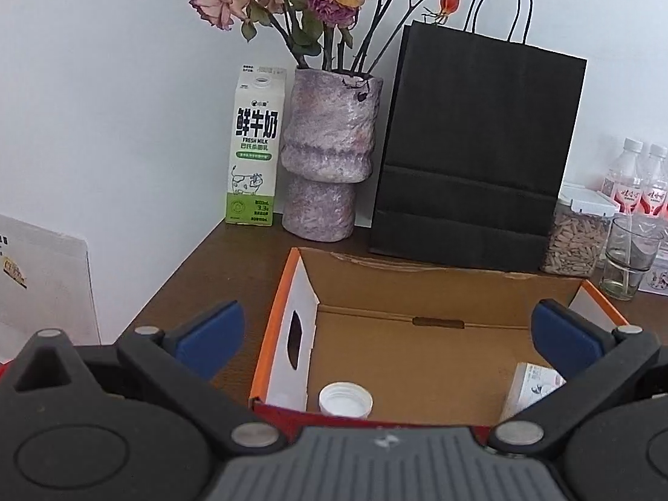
**Question:** depth of the milk carton at pixel x=259, y=96
**Answer:** 61.8 cm

**Question:** Looking at this picture, how long is the milk carton at pixel x=259, y=96?
**Answer:** 23.7 cm

**Question:** How far into the scene is the cardboard box at pixel x=437, y=342, counting from the camera?
**Answer:** 45.8 cm

**Question:** how far away is the black paper bag from the camera in this shot
**Answer:** 61.3 cm

